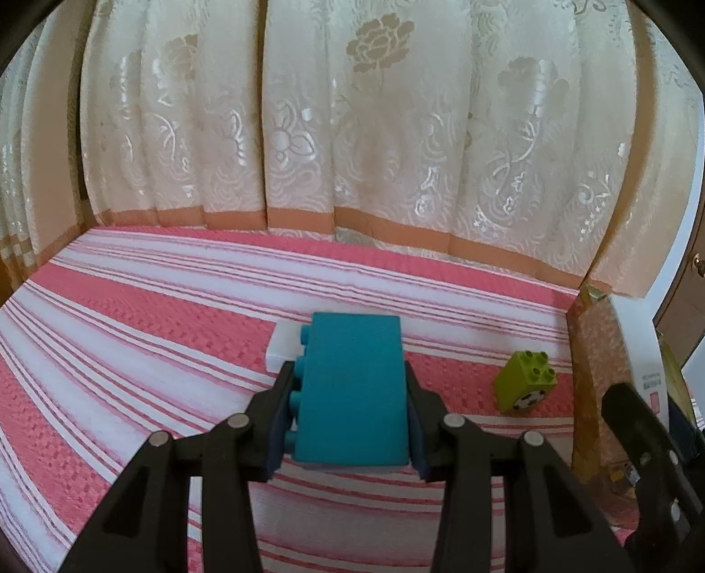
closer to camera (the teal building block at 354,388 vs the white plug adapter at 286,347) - the teal building block
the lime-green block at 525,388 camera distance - 6 inches
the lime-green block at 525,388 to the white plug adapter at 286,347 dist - 6 inches
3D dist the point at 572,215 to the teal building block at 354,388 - 16 inches
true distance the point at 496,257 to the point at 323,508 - 14 inches
